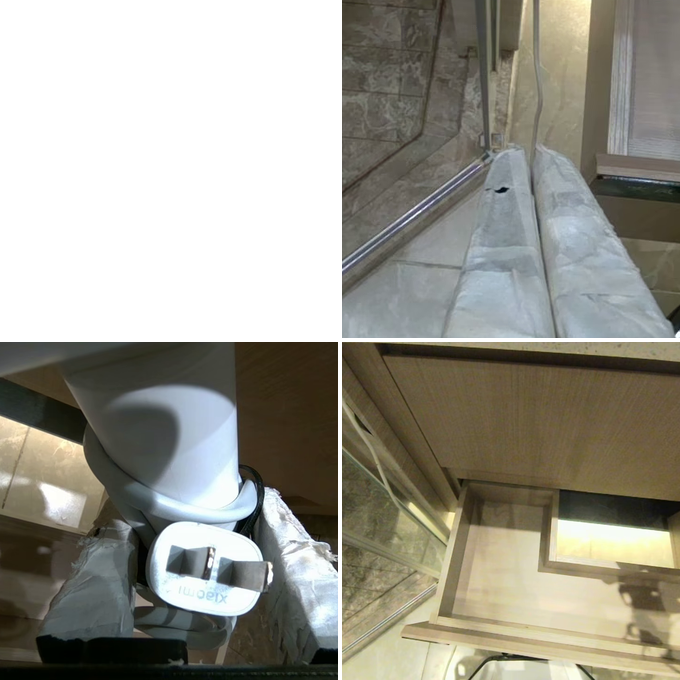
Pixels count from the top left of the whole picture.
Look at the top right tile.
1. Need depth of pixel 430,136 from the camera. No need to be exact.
I'd estimate 71 cm.
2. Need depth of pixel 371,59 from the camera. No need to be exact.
I'd estimate 73 cm.
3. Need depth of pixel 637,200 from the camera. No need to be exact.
I'd estimate 40 cm.
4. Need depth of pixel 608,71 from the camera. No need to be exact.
I'd estimate 42 cm.
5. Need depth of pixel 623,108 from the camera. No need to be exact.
I'd estimate 41 cm.
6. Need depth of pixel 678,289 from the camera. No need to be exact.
I'd estimate 70 cm.
